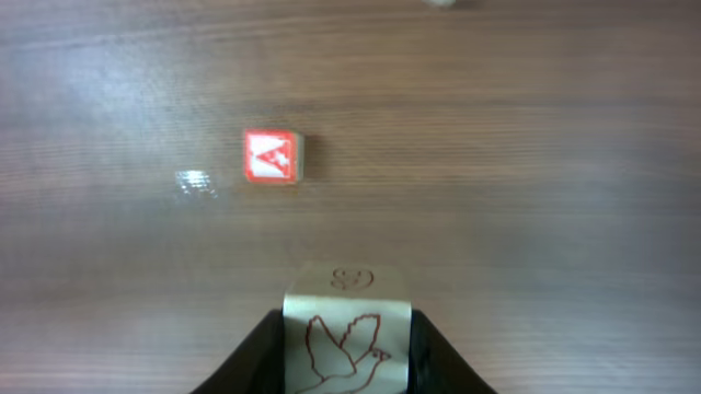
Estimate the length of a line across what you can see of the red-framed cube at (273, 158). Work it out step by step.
Physical span ≈ 3.3 cm
Edge pixels: (273, 129), (273, 183)
Span in pixels = 183 − 129 = 54 px
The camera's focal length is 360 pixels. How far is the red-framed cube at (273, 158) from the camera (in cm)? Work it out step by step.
Depth = focal length × physical span / span in pixels = 360 × 3.3 / 54 = 22.0 cm
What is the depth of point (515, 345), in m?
0.27
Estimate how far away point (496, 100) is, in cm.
24.2
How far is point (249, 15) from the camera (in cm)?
23.5
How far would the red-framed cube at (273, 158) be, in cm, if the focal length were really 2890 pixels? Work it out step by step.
Depth = focal length × physical span / span in pixels = 2890 × 3.3 / 54 = 176.6 cm
